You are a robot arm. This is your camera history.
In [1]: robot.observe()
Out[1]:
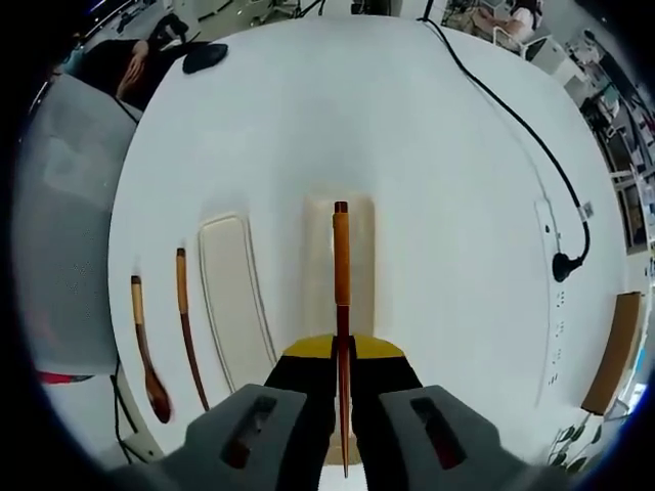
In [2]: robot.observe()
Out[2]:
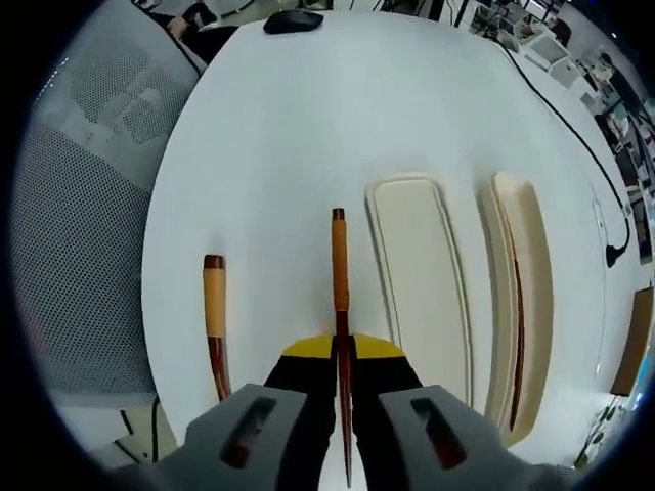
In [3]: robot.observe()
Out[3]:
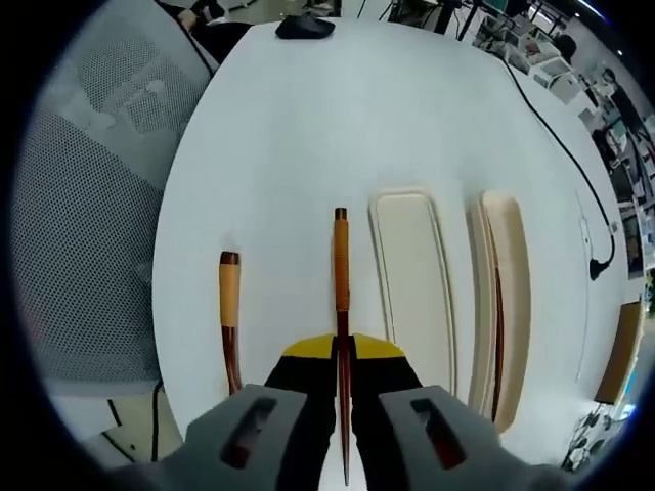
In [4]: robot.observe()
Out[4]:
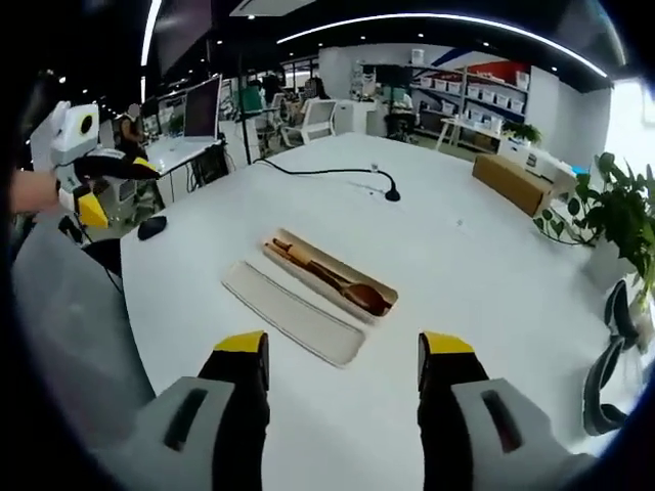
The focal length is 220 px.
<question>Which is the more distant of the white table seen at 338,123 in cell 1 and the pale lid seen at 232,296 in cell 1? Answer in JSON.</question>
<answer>{"result": "white table"}</answer>
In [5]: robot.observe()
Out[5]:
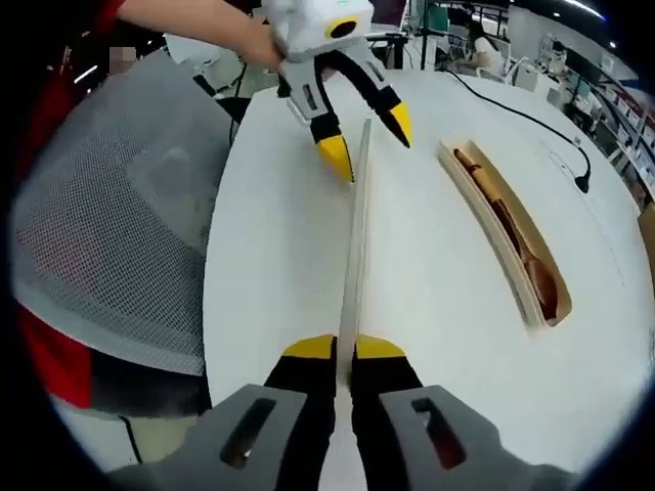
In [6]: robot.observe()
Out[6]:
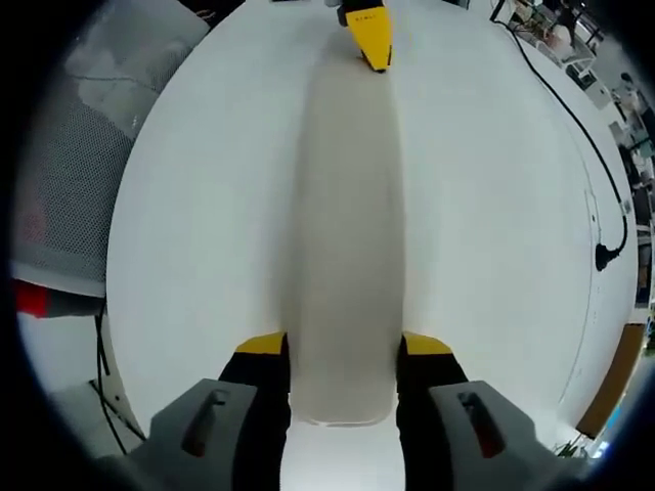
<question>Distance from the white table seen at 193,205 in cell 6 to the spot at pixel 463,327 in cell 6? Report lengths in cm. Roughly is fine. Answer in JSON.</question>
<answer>{"result_cm": 21}</answer>
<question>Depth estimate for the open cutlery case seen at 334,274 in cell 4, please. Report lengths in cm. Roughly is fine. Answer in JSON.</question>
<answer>{"result_cm": 31}</answer>
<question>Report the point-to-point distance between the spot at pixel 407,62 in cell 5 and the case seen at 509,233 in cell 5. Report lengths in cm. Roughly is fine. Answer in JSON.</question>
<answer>{"result_cm": 209}</answer>
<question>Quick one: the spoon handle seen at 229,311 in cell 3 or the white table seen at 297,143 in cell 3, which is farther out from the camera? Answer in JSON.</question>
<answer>{"result": "white table"}</answer>
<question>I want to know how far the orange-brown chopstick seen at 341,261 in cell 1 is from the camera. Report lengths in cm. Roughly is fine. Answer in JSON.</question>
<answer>{"result_cm": 12}</answer>
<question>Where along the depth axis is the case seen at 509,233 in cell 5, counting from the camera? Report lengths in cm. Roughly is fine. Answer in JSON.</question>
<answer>{"result_cm": 16}</answer>
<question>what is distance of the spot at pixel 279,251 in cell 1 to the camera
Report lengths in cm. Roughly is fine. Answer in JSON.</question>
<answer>{"result_cm": 17}</answer>
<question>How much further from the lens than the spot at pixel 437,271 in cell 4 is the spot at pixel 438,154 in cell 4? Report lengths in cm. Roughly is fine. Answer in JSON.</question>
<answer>{"result_cm": 51}</answer>
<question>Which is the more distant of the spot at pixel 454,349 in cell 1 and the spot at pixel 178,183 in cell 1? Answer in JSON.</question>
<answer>{"result": "spot at pixel 178,183 in cell 1"}</answer>
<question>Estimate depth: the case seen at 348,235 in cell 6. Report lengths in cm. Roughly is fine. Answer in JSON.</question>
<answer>{"result_cm": 10}</answer>
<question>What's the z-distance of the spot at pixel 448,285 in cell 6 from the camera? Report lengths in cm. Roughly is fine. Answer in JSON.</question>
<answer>{"result_cm": 13}</answer>
